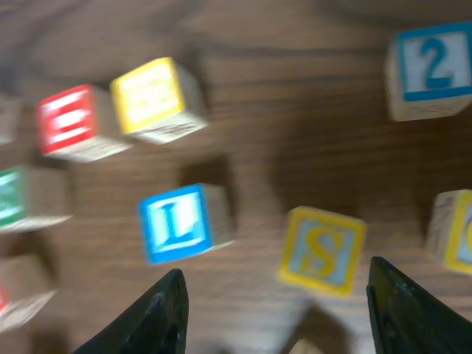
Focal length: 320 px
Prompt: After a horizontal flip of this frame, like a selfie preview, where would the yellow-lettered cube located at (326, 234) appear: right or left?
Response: left

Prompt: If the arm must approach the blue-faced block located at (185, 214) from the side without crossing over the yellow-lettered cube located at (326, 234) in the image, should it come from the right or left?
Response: left

